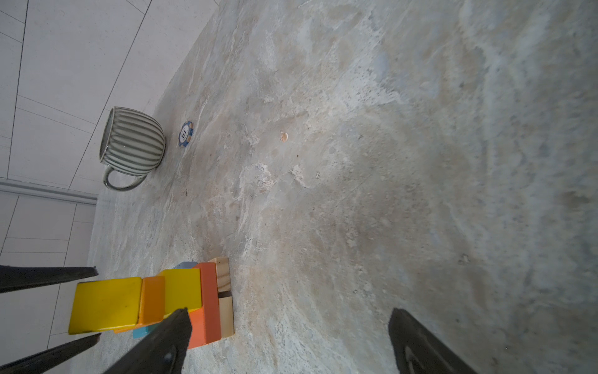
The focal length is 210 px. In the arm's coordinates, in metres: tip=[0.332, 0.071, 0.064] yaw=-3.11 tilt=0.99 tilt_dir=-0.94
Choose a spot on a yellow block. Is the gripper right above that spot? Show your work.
Yellow block: pixel (103, 304)
Spot straight below the gripper: (338, 306)
Offset right in the picture: about -0.123 m
Offset up in the picture: about 0.001 m
Picture right, in the arm's axes = (cos(yaw), sin(yaw)) = (cos(-3.11), sin(-3.11)) = (-1.000, -0.032)
Picture up, in the arm's axes = (-sin(yaw), cos(yaw)) = (0.032, -1.000)
Move = offset right * picture right + offset up * picture up = -0.123 * (-1.000, -0.032) + 0.001 * (0.032, -1.000) = (0.123, 0.003) m
New position = tip + move = (0.332, 0.071) + (0.123, 0.003) = (0.455, 0.074) m
Distance to move = sqrt(0.123^2 + 0.003^2) = 0.123 m
Lined up (within 0.02 m)? 0.123 >= 0.02, so no
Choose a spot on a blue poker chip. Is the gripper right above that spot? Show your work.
Blue poker chip: pixel (186, 133)
Spot straight below the gripper: (338, 306)
Offset right in the picture: about -0.233 m
Offset up in the picture: about 0.209 m
Picture right, in the arm's axes = (cos(yaw), sin(yaw)) = (cos(-3.11), sin(-3.11)) = (-1.000, -0.032)
Picture up, in the arm's axes = (-sin(yaw), cos(yaw)) = (0.032, -1.000)
Move = offset right * picture right + offset up * picture up = -0.233 * (-1.000, -0.032) + 0.209 * (0.032, -1.000) = (0.240, -0.202) m
New position = tip + move = (0.332, 0.071) + (0.240, -0.202) = (0.572, -0.131) m
Distance to move = sqrt(0.240^2 + (-0.202)^2) = 0.314 m
Lined up (within 0.02 m)? 0.314 >= 0.02, so no
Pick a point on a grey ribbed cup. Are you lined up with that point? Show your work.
Grey ribbed cup: pixel (132, 142)
Spot straight below the gripper: (338, 306)
Offset right in the picture: about -0.303 m
Offset up in the picture: about 0.200 m
Picture right, in the arm's axes = (cos(yaw), sin(yaw)) = (cos(-3.11), sin(-3.11)) = (-1.000, -0.032)
Picture up, in the arm's axes = (-sin(yaw), cos(yaw)) = (0.032, -1.000)
Move = offset right * picture right + offset up * picture up = -0.303 * (-1.000, -0.032) + 0.200 * (0.032, -1.000) = (0.309, -0.190) m
New position = tip + move = (0.332, 0.071) + (0.309, -0.190) = (0.641, -0.119) m
Distance to move = sqrt(0.309^2 + (-0.190)^2) = 0.363 m
Lined up (within 0.02 m)? 0.363 >= 0.02, so no
